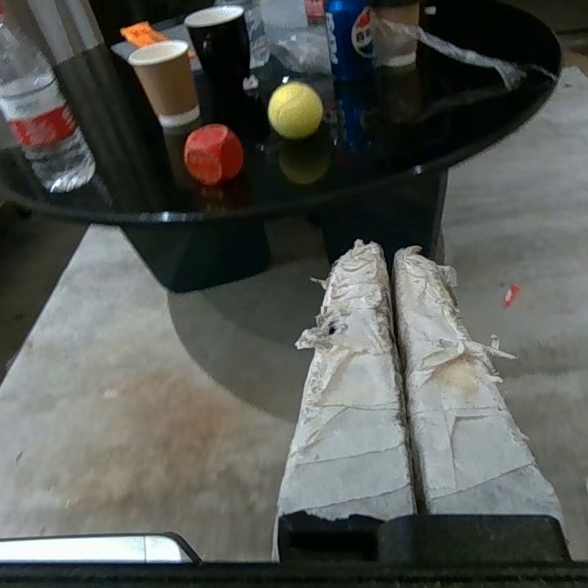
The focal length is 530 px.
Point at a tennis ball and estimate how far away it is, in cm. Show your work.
Position in the image: (295, 104)
Opposite edges: (295, 82), (295, 139)
Size in the image = 139 − 82 = 57 px
Physical size ≈ 6.7 cm
Distance from the camera = focal length × physical size / size in the image = 530 × 6.7 / 57 = 62.3 cm
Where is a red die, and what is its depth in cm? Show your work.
Position in the image: (211, 145)
Opposite edges: (184, 163), (241, 145)
Size in the image = √((241 − 184)² + (163 − 145)²) = 60 px
Physical size ≈ 6.8 cm
Distance from the camera = focal length × physical size / size in the image = 530 × 6.8 / 60 = 60.1 cm
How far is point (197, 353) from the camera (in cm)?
101.5
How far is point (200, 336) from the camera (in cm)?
104.9
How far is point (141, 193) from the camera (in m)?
0.62
